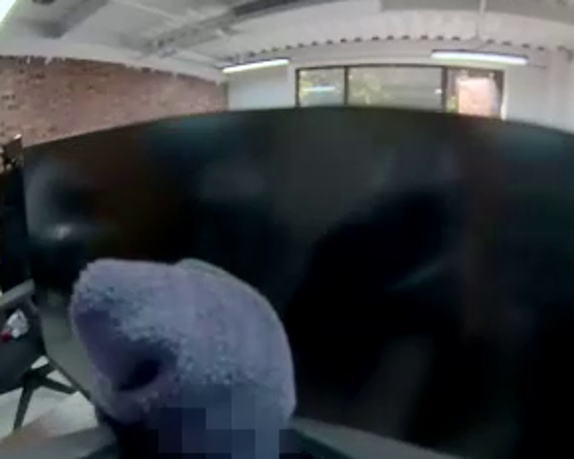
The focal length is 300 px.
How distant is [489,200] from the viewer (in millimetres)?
129

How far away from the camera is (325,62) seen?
5.22 meters

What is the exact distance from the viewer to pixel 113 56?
3511 millimetres

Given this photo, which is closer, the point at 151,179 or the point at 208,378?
the point at 208,378

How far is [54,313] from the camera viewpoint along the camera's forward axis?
0.31 meters

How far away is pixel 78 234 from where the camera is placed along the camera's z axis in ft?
0.86

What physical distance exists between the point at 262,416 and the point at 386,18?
15.881ft

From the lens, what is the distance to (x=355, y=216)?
15.4 centimetres

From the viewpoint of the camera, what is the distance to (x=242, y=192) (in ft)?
0.59

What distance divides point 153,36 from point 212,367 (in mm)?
4869

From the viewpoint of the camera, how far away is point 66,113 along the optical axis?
308.9 cm

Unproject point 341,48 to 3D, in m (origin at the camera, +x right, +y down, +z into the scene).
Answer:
(0.978, -2.968, 4.741)

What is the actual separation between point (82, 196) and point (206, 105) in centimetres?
579.2

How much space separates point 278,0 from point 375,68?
2672mm

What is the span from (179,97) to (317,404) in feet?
17.92

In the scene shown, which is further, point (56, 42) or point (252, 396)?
point (56, 42)

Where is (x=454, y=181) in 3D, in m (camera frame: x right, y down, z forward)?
(0.076, -0.023, 0.135)

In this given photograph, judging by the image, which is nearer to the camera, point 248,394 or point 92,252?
point 248,394

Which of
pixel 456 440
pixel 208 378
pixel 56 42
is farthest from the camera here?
pixel 56 42

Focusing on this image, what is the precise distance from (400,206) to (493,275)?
0.05m

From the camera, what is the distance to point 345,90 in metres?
5.28

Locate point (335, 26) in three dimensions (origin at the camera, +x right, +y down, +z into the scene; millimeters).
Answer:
(804, -2948, 4114)

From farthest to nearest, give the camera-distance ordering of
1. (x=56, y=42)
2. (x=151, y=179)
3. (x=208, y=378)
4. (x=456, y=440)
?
(x=56, y=42) > (x=151, y=179) > (x=456, y=440) > (x=208, y=378)
